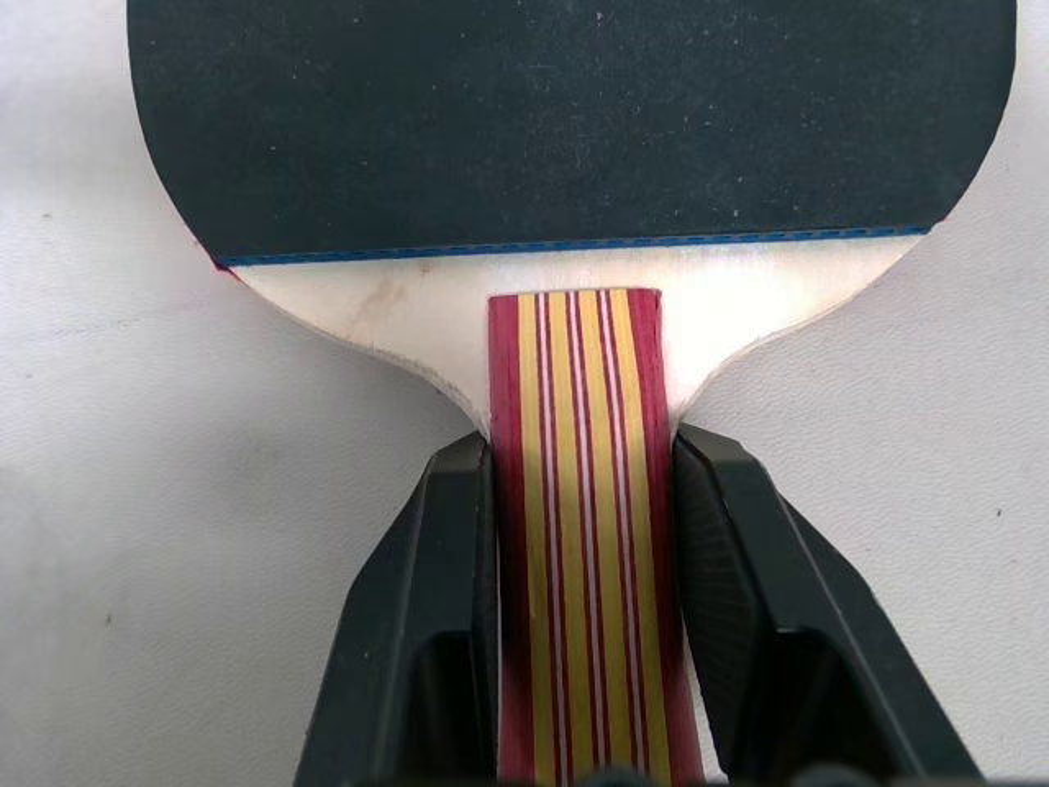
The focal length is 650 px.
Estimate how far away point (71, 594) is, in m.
0.109
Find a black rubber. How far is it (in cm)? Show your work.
Position in the image: (315, 127)
Edge pixels: (145, 130), (995, 130)
Size in pixels = 995 − 145 = 850 px
Actual size ≈ 12.7 cm
Depth = focal length × actual size ÷ size in pixels = 650 × 12.7 ÷ 850 = 9.7 cm
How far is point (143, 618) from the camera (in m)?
0.109
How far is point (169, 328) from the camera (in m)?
0.119
